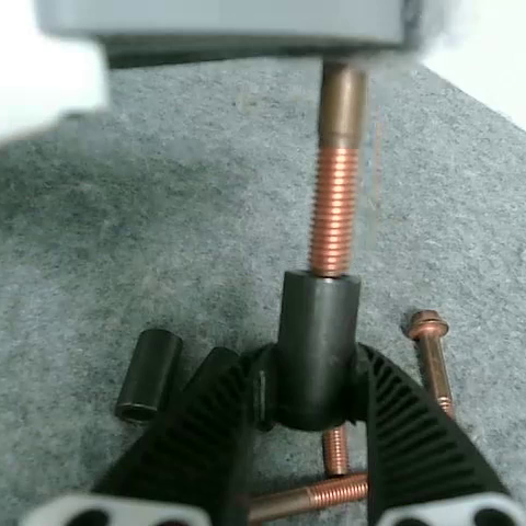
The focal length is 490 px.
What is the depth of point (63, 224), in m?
0.24
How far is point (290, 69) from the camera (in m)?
0.40
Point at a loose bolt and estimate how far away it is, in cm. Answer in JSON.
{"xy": [432, 356], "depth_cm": 23.5}
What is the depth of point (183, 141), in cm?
30.5
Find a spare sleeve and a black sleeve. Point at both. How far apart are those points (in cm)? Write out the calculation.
Spare sleeve: at (148, 375), depth ≈ 18.7 cm
Black sleeve: at (318, 347), depth ≈ 11.7 cm
Difference in the image plane ≈ 7.0 cm
Depth difference = 18.7 − 11.7 = 7.0 cm
Distance = √(difference in the image plane² + depth difference²) = √(7.0² + 7.0²) = 9.9 cm
